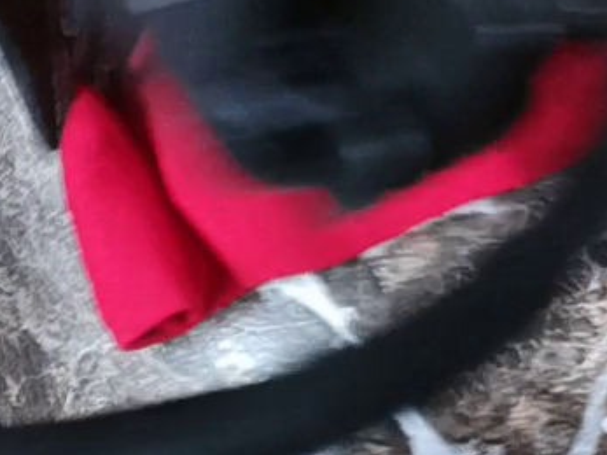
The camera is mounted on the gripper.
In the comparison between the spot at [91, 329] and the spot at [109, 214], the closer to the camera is the spot at [109, 214].
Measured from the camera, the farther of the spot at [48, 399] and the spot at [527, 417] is the spot at [48, 399].
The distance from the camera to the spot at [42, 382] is 15 centimeters.
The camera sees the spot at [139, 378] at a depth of 14 centimeters.
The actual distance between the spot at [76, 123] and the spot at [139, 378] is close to 6 centimeters.
